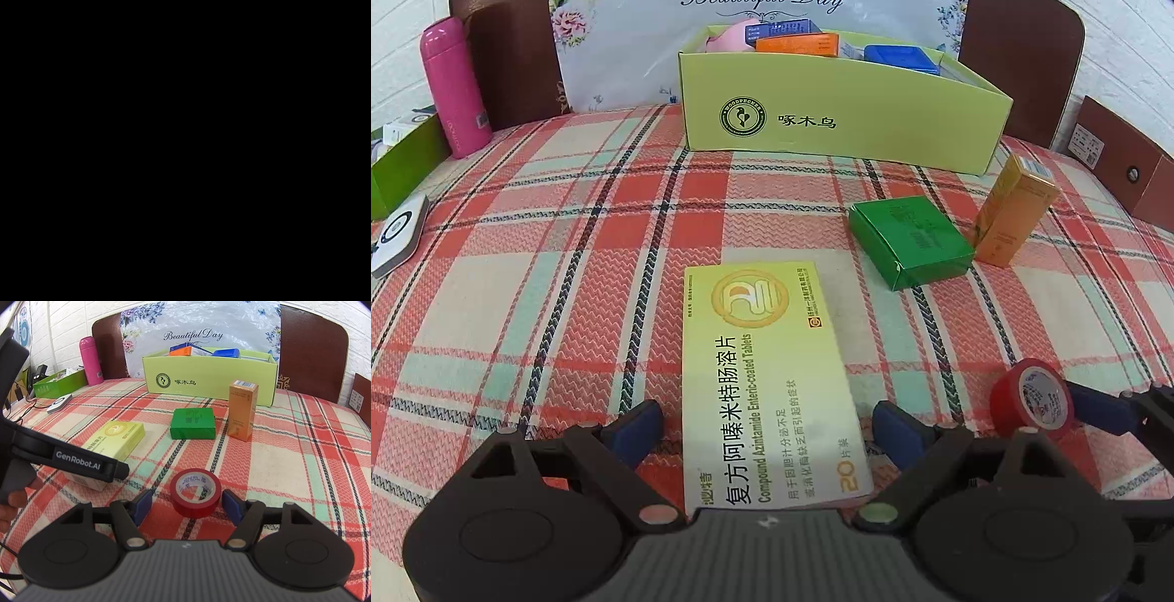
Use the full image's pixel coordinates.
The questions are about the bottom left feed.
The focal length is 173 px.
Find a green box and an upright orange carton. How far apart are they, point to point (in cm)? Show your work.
Green box: at (192, 424), depth ~ 22.7 cm
Upright orange carton: at (242, 410), depth ~ 19.7 cm
Offset across the image ~ 6.1 cm
Depth offset = 22.7 - 19.7 = 3.0 cm
Total distance = sqrt(offset across the image**2 + depth offset**2) = sqrt(6.1**2 + 3.0**2) = 6.8 cm
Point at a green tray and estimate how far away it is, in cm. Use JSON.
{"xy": [60, 384], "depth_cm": 44.7}
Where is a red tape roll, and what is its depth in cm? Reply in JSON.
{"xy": [195, 492], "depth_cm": 15.2}
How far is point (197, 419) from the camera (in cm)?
23.5
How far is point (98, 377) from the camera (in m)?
0.537
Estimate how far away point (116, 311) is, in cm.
41.3
